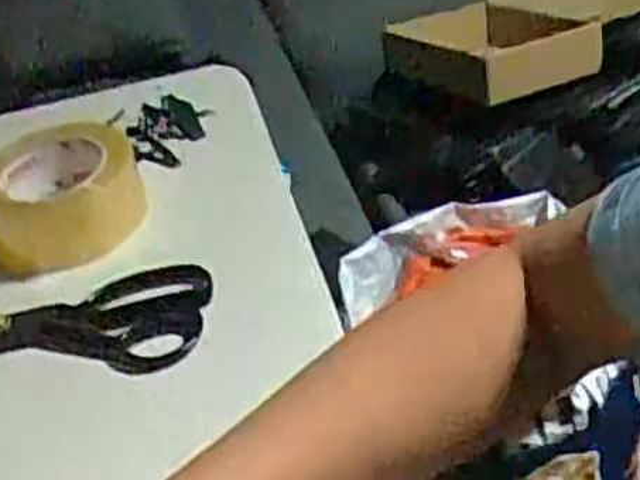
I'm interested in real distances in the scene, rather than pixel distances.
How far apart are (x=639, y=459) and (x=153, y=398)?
0.581 meters

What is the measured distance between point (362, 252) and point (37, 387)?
18.73 inches

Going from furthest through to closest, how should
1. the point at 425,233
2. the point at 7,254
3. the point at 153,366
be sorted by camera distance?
the point at 425,233, the point at 7,254, the point at 153,366

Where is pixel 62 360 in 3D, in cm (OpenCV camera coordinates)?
(-15.8, 7.4, 57.3)

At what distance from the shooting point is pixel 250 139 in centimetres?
75.0

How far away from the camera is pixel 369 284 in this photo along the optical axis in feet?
3.329

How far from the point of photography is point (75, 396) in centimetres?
58.2

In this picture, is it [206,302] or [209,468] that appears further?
[206,302]

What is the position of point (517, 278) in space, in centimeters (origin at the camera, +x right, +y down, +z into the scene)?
(8.6, 1.7, 41.2)

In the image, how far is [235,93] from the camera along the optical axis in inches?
31.54

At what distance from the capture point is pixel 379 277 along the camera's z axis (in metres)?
1.020

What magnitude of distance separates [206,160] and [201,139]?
0.023 meters

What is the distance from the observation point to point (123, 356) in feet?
1.840

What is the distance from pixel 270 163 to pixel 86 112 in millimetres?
184

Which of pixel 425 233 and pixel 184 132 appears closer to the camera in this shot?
pixel 184 132

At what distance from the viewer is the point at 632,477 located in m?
0.953

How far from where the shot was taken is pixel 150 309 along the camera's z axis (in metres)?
0.582

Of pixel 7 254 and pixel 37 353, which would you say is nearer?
pixel 37 353

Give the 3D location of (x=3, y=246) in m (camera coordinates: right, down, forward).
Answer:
(-0.219, 0.004, 0.644)

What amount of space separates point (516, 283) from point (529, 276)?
10 mm

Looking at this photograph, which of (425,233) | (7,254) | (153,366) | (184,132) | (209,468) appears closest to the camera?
(209,468)

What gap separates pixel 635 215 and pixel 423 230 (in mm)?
676

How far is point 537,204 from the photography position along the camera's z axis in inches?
40.70
